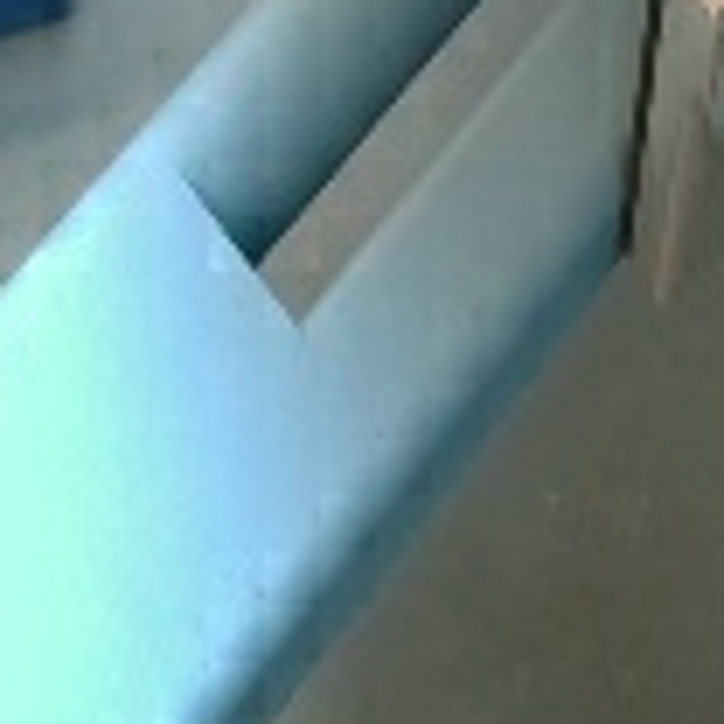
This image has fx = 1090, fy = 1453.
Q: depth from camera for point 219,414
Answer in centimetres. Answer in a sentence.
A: Point 219,414 lies at roughly 12.6 cm from the camera.
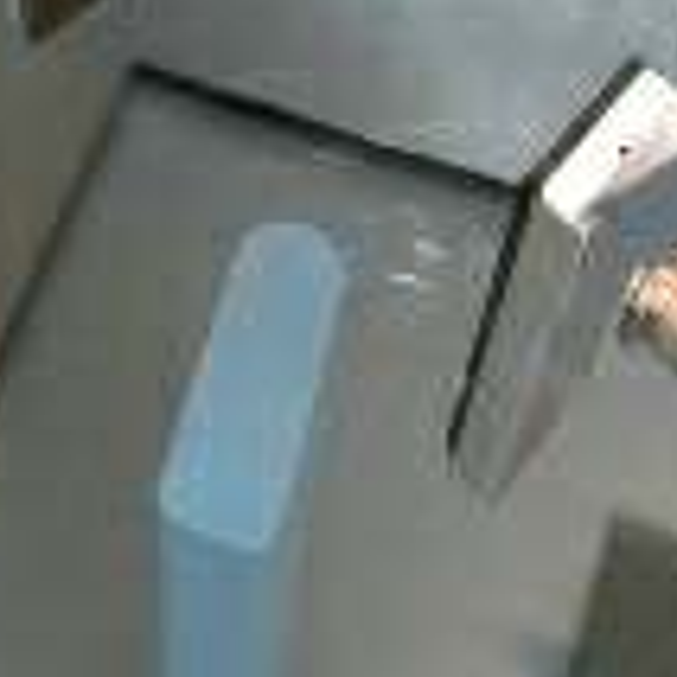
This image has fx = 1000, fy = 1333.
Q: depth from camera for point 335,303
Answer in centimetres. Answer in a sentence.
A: Point 335,303 lies at roughly 17.7 cm from the camera.
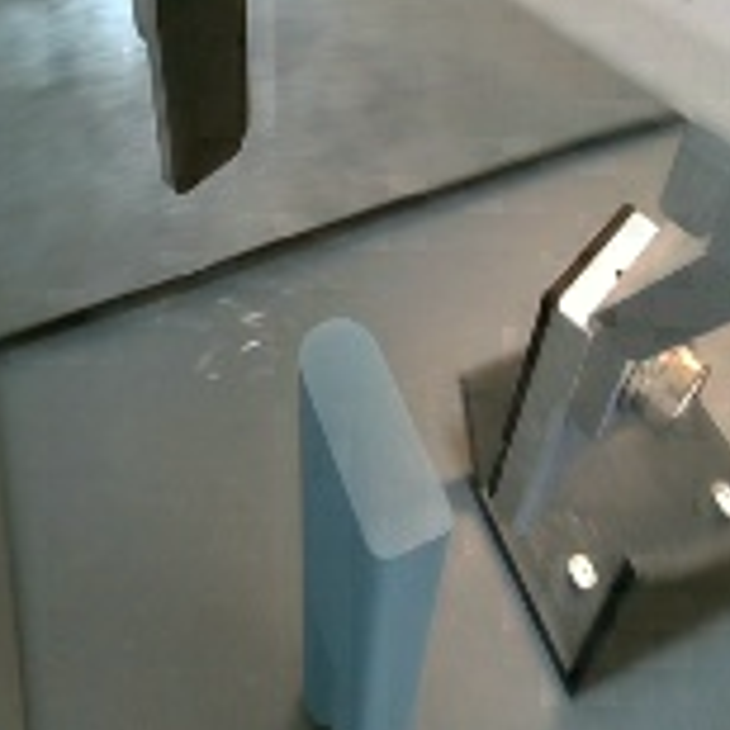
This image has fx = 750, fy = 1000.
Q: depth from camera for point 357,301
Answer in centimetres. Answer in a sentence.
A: Point 357,301 lies at roughly 40.5 cm from the camera.
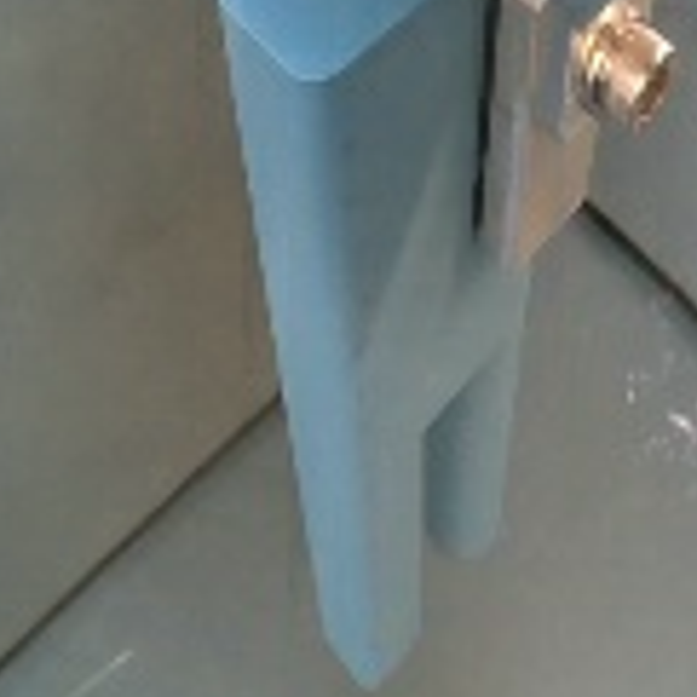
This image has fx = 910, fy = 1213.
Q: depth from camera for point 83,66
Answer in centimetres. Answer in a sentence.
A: Point 83,66 lies at roughly 35.2 cm from the camera.
